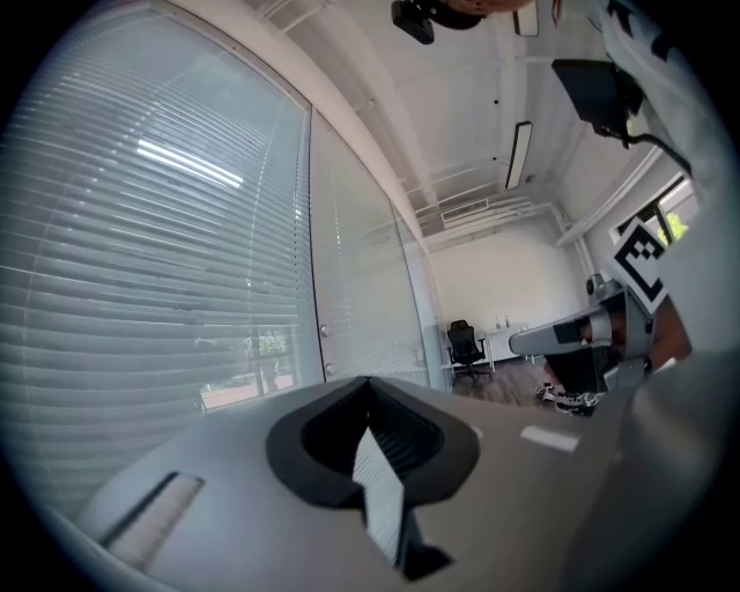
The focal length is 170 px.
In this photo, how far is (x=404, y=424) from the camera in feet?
0.224

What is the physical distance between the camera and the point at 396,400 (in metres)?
0.075

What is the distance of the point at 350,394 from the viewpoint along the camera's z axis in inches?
3.23

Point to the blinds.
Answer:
[150, 266]

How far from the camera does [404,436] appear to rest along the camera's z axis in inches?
2.64

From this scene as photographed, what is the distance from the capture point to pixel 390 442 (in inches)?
2.96

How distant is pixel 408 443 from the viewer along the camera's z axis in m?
0.063

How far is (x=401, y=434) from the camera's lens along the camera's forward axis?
0.226ft
